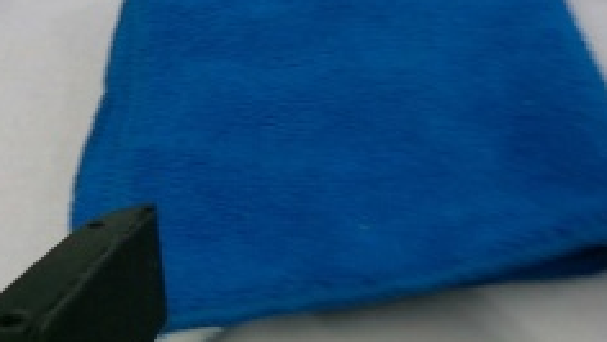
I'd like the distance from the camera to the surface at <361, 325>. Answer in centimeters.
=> I'd say 14.2 cm.
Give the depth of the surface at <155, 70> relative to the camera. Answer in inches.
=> The surface at <155, 70> sits about 7.6 in away.
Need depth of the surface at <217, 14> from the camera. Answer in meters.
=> About 0.203 m.
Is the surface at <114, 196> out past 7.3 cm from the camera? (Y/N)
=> Y.
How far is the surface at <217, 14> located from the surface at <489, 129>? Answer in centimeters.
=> roughly 10.6 cm
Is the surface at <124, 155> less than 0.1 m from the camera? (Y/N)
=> N.
